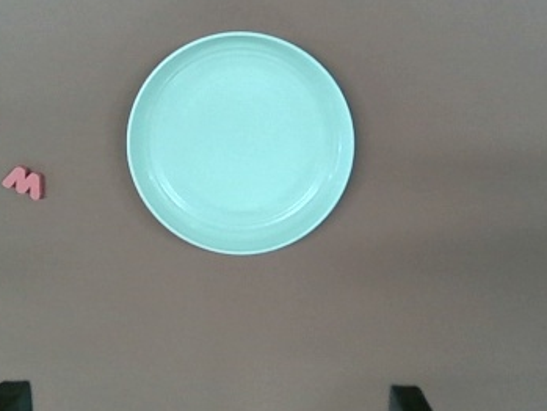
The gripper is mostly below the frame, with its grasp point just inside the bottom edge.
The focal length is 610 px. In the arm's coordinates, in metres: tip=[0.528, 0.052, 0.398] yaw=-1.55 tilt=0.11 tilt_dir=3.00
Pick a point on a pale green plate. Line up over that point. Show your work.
Pale green plate: pixel (240, 143)
Spot straight below the gripper: (248, 144)
Error right in the image ≈ -0.007 m
Error up in the image ≈ 0.001 m
Image right, in the arm's axes = (cos(yaw), sin(yaw)) = (cos(-1.55), sin(-1.55)) = (0.021, -1.000)
Image up, in the arm's axes = (-sin(yaw), cos(yaw)) = (1.000, 0.021)
Move = error right × image right + error up × image up = -0.007 × (0.021, -1.000) + 0.001 × (1.000, 0.021) = (0.001, 0.007) m
Target = tip + move = (0.528, 0.052) + (0.001, 0.007) = (0.529, 0.059) m
Distance to move = √(0.001² + 0.007²) = 0.007 m
Already lined up (within 0.02 m)? 0.007 < 0.02, so yes
